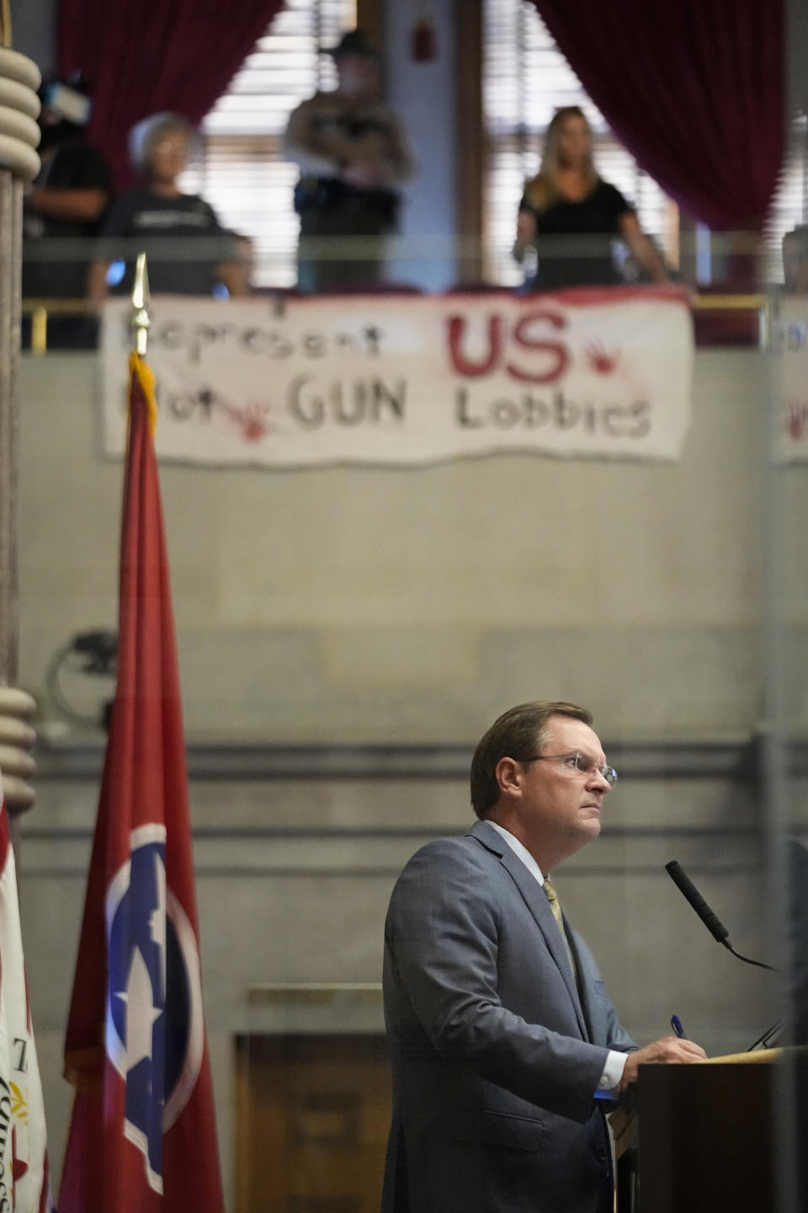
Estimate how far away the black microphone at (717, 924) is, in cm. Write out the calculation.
Opposite edges: (665, 864), (761, 969)
Actual size across the line of sight ≈ 19.5 cm
Size in pixels = sqrt((761 - 665)^2 + (969 - 864)^2) = 142 px
Focal length ≈ 3750 px
Depth = focal length * actual size / size in pixels = 3750 * 19.5 / 142 = 515.0 cm
